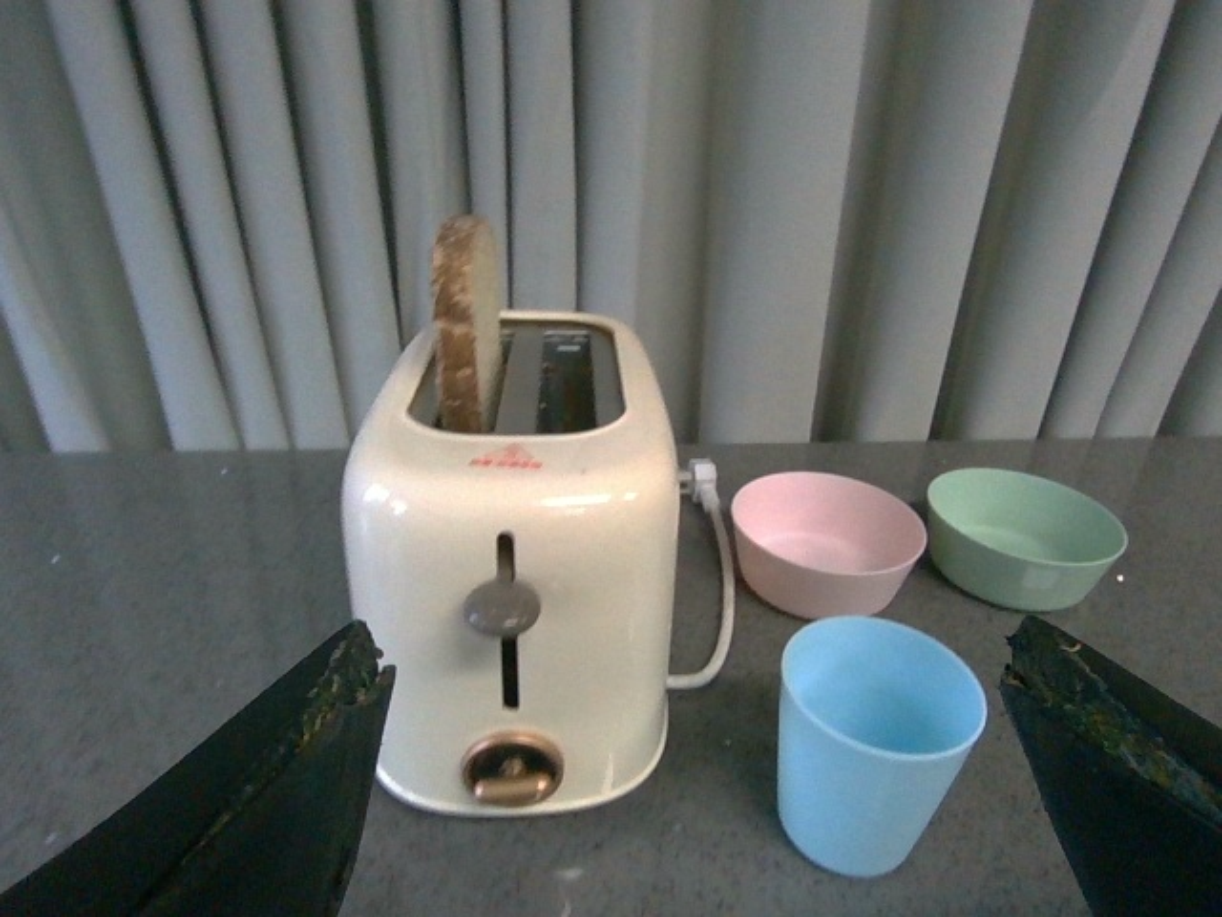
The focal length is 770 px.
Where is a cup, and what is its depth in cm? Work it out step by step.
Location: (884, 711)
Edges: (878, 874), (885, 620)
Span in the image = sqrt((885 - 878)**2 + (874 - 620)**2) = 254 px
Real span ~ 9.9 cm
Distance = focal length * real span / span in the image = 770 * 9.9 / 254 = 30.0 cm
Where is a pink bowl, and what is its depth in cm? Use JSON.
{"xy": [829, 545], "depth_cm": 51.2}
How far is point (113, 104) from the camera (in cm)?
48.2
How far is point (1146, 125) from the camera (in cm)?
54.7
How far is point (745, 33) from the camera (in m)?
0.511
